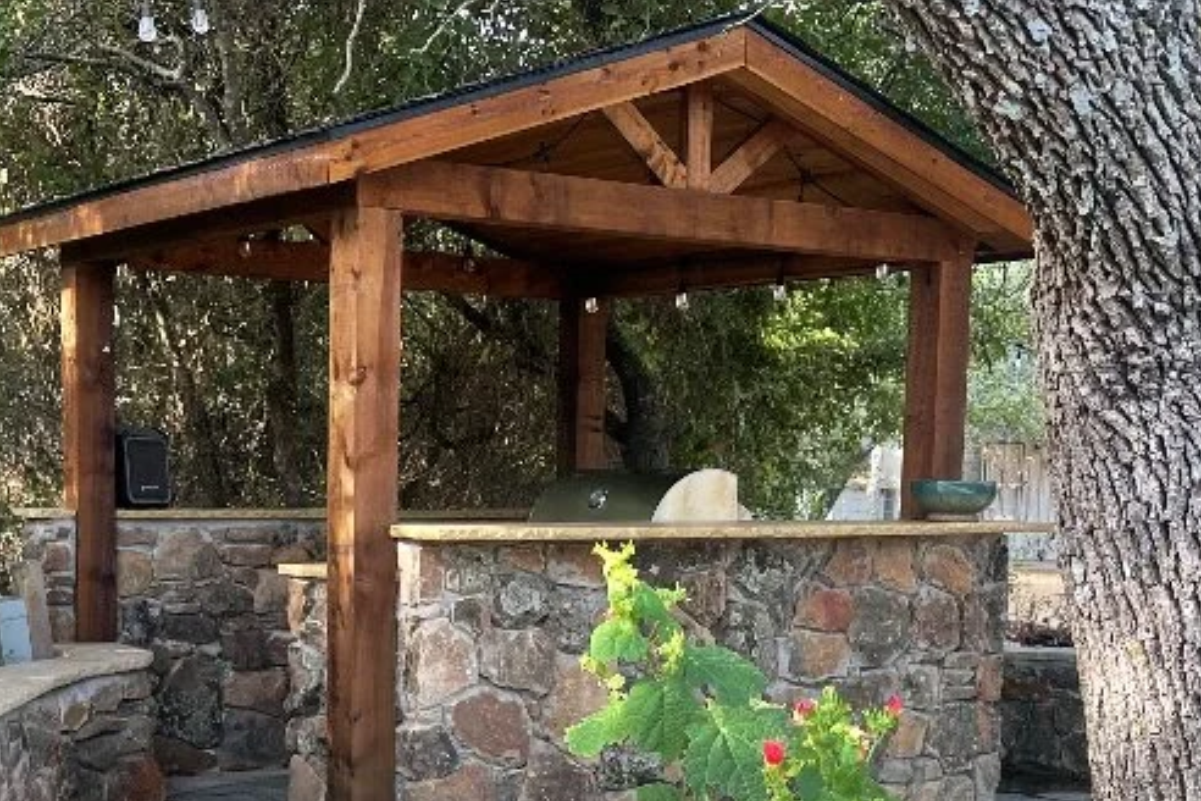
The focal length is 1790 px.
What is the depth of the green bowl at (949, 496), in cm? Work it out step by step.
Edge pixels: (912, 494), (998, 494)
Physical size ≈ 32.3 cm
Apparent size = 998 − 912 = 86 px
Distance from the camera = focal length × physical size ÷ apparent size = 1790 × 32.3 ÷ 86 = 672.3 cm
